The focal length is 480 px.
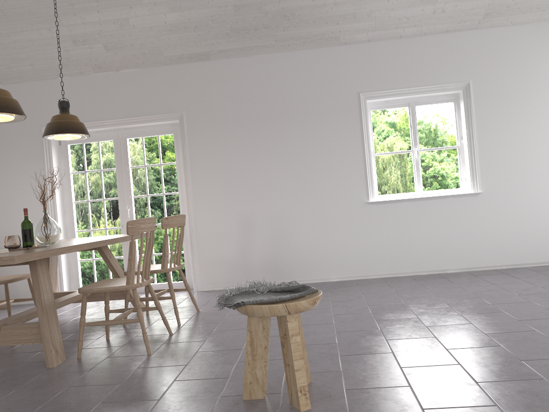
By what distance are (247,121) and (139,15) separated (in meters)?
1.58

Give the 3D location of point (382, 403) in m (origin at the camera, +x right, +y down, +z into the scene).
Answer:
(0.47, 0.86, 2.08)

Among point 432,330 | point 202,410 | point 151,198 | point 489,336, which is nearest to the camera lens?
point 202,410

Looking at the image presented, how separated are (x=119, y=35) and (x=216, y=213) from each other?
2.21m

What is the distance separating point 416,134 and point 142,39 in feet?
10.6

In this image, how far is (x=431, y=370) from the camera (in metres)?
2.41

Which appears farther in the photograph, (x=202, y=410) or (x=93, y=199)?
(x=93, y=199)

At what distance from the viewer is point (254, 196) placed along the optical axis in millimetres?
5447

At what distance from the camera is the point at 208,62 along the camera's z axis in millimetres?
5482

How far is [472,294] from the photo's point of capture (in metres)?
4.10

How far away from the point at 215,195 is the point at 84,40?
221cm

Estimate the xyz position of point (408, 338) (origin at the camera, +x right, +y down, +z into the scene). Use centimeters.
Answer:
(84, 83, 299)

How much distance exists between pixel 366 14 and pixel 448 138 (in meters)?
1.67

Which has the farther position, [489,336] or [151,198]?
[151,198]

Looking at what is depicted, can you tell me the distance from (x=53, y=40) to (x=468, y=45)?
456cm

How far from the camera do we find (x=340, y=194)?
5365mm

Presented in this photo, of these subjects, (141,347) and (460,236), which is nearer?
(141,347)

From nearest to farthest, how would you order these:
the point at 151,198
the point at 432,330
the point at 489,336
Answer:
1. the point at 489,336
2. the point at 432,330
3. the point at 151,198

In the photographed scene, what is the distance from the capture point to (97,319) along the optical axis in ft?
14.5

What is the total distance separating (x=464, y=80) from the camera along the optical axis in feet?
17.2

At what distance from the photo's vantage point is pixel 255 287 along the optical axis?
2.38m

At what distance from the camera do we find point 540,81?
5.18 metres

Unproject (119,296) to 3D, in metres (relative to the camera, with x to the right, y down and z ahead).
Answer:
(-1.49, 0.87, 4.57)
